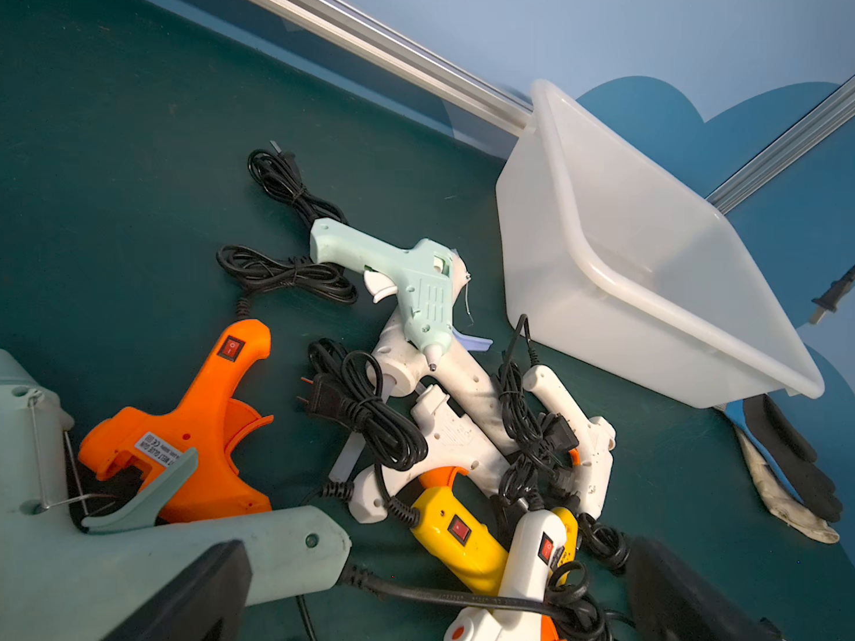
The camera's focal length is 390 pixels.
Question: Which direction, right or left from the camera's perspective, does the orange gun seen at (195, 430) travel if someone pushes it directly away from the bigger pale green gun seen at (13, 489)?
Answer: right

Question: Which horizontal direction in the image must a gripper holding the bigger pale green gun seen at (13, 489) go to deliver it to the orange gun seen at (195, 430), left or right?
Answer: right

